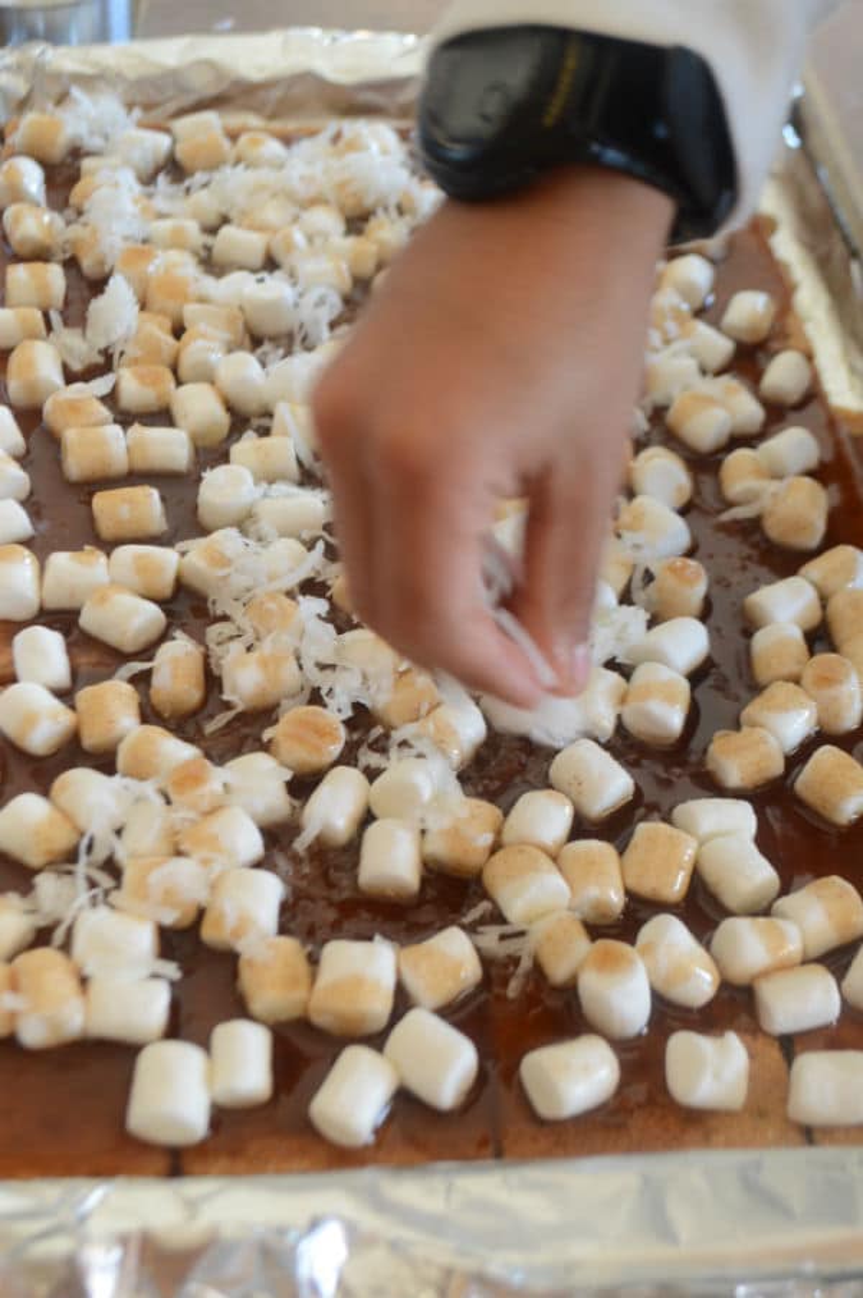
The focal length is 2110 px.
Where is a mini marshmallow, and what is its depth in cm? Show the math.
Location: (170, 1094)
Edge pixels: (164, 1144), (176, 1041)
Size in pixels = sqrt((176 - 164)^2 + (1144 - 1041)^2) = 104 px
Actual size ≈ 1.3 cm
Depth = focal length * actual size / size in pixels = 2110 * 1.3 / 104 = 26.4 cm
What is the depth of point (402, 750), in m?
0.31
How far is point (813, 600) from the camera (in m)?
0.34
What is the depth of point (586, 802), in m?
0.30
